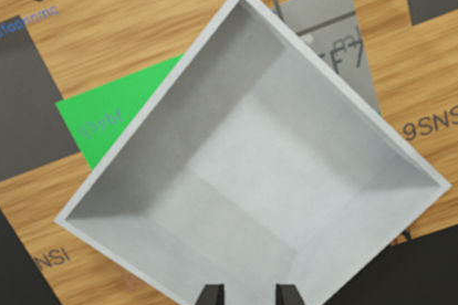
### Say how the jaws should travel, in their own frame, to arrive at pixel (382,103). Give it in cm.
Looks like 9.2 centimetres right, 4.4 centimetres up and 17.0 centimetres forward.

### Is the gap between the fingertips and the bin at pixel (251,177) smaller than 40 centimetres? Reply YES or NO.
YES

